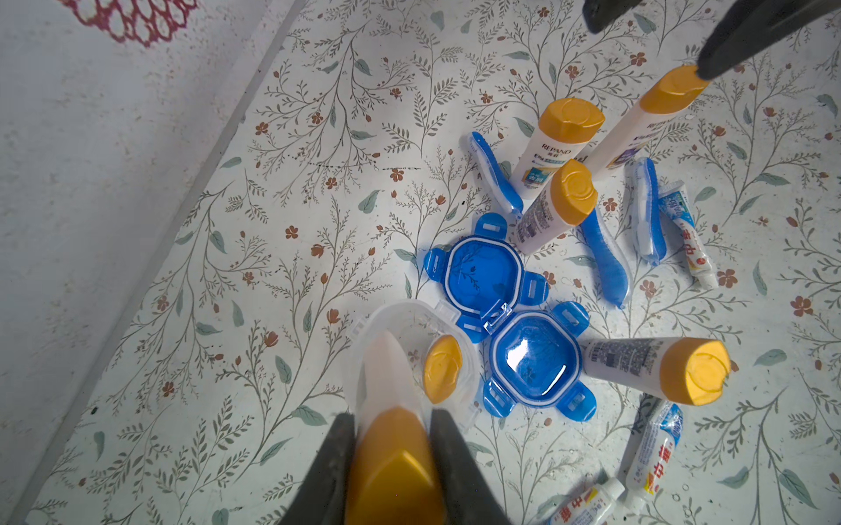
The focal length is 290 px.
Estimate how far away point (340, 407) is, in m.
0.30
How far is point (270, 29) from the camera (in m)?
0.43
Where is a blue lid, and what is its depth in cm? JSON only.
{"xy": [535, 352], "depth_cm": 28.8}
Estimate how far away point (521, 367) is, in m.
0.29
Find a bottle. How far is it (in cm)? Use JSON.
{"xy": [570, 123], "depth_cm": 22.1}
